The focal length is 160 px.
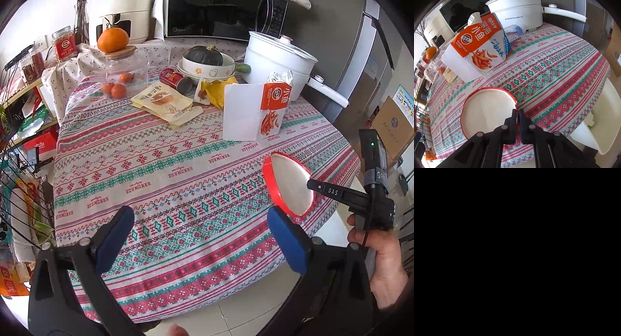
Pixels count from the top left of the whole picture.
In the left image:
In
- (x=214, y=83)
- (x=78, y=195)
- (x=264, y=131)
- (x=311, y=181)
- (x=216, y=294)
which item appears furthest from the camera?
(x=214, y=83)

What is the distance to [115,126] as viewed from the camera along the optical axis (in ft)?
0.968

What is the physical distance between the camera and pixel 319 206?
0.228 meters

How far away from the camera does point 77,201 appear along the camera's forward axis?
0.633 ft

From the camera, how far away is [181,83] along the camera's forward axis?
1.152 feet

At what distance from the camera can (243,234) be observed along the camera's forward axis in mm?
199

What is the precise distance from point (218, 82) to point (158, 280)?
0.396 m

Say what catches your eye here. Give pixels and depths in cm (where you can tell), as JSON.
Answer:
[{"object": "lid", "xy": [289, 188], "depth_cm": 23.2}, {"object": "round patterned table", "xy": [165, 180], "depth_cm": 23.7}, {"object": "yellow wrapper", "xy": [217, 90], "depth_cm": 34.4}, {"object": "orange", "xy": [112, 39], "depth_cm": 24.2}, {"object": "glass jar", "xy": [126, 69]}]

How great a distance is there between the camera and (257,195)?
9.34 inches

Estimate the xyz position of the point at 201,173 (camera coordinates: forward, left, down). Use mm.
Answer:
(251, -3, 18)

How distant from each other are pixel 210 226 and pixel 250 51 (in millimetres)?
470

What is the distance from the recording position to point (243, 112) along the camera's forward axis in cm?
25.5

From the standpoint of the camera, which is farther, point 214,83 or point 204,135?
point 214,83

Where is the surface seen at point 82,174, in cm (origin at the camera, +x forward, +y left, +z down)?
(22.0, 20.4, 2.2)

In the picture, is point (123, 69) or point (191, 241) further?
point (123, 69)

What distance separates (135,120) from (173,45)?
0.330 m

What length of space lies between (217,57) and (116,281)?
502mm

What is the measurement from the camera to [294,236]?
0.070 m
